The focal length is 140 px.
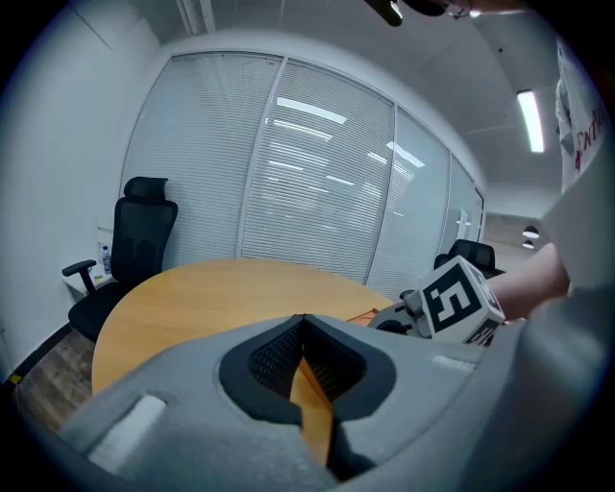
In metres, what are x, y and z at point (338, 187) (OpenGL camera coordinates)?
(0.255, 0.429, -1.063)

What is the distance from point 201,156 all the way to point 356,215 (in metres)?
1.261

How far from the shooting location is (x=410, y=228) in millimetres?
1313

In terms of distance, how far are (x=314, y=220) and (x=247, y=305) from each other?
0.785 metres

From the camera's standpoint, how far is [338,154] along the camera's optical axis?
100.9cm

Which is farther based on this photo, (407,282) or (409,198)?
(407,282)

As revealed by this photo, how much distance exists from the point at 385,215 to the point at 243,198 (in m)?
1.180

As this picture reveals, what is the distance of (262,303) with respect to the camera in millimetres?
453

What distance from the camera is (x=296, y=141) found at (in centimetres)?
92.3

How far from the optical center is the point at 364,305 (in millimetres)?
555

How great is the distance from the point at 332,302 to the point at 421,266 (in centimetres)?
159.0

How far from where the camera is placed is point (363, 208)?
1145 mm

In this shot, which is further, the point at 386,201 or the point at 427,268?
the point at 427,268

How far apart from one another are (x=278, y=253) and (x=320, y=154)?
2.640 ft

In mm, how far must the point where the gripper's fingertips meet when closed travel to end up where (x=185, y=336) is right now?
339

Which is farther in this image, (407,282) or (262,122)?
(407,282)

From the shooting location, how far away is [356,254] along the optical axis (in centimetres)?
121.3

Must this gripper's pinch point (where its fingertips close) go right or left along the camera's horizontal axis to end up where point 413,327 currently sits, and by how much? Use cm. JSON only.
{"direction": "right", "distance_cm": 12.9}

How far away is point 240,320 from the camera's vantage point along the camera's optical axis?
0.347 meters

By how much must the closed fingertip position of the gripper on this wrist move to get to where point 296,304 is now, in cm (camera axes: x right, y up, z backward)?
(-4.0, -16.1, -37.8)

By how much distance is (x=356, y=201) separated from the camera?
3.660 feet

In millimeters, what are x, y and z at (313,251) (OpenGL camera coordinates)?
(63, -60, -1113)

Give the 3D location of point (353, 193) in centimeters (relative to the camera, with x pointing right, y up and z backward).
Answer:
(38.1, 40.0, -109.8)

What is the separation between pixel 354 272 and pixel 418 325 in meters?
1.158

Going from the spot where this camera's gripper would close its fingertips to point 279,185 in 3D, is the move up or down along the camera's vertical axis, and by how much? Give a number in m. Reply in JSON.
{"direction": "up", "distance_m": 0.455}

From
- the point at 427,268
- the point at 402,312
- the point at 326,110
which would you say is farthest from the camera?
the point at 427,268

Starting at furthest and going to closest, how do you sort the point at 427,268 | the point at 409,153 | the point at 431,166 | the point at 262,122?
the point at 427,268
the point at 431,166
the point at 409,153
the point at 262,122
